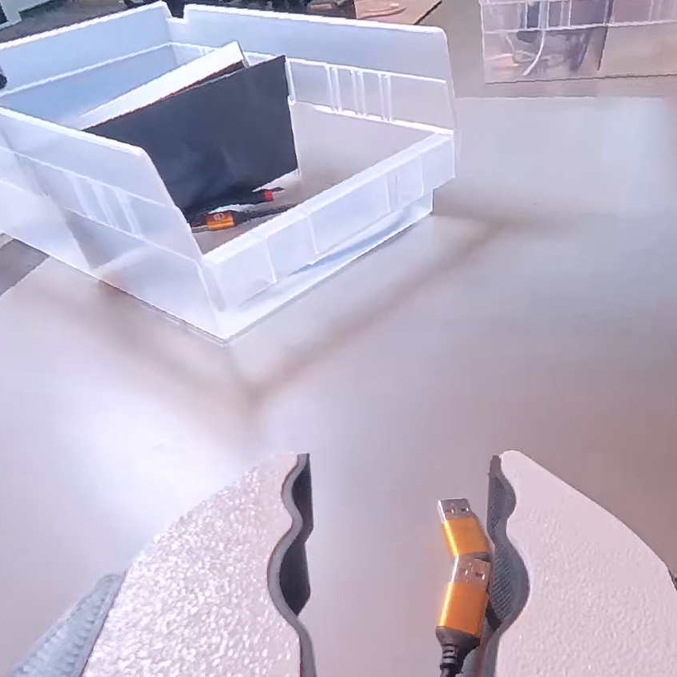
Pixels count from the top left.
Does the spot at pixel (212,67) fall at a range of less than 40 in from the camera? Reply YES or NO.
YES
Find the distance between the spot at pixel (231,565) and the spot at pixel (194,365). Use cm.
27.2 cm
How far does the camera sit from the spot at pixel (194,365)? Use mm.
357 mm
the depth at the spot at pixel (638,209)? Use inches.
17.4 in
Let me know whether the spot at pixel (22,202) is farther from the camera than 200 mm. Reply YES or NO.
YES
